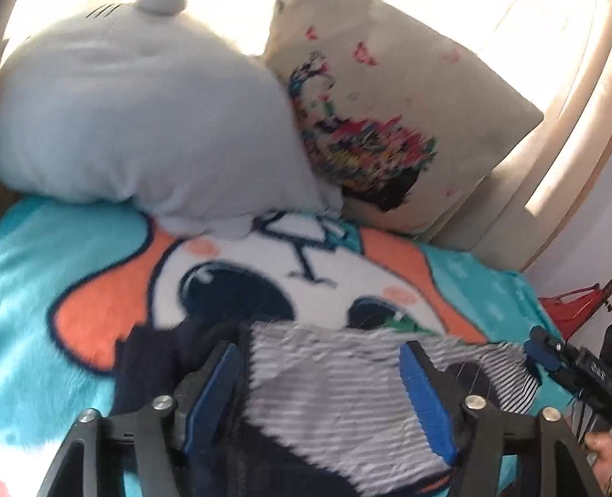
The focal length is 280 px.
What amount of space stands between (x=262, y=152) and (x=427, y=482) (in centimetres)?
33.3

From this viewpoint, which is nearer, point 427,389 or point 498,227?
point 427,389

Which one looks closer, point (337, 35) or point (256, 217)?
point (337, 35)

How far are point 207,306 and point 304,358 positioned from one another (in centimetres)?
9.0

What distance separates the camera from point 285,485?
0.113 m

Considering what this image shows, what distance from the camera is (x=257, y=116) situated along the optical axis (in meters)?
0.244

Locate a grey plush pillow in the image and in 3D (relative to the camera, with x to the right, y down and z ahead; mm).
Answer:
(137, 112), at (-137, -112, 181)

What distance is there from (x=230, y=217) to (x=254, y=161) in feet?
0.220

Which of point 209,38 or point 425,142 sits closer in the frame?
point 209,38

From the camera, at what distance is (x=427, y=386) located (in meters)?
0.082

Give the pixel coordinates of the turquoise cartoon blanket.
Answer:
(45, 283)

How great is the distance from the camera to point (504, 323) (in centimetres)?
41.9

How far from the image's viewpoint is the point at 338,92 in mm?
259

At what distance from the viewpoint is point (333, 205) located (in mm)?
404

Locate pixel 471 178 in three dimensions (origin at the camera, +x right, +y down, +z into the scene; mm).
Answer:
(237, -105, 351)

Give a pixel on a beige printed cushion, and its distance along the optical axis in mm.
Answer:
[391, 112], 266 mm

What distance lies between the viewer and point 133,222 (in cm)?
24.6

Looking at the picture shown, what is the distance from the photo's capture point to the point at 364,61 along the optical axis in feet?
0.749

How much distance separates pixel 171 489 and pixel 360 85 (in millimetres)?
312

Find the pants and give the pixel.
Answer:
[331,412]

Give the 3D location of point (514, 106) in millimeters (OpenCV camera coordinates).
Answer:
(259, -188, 252)
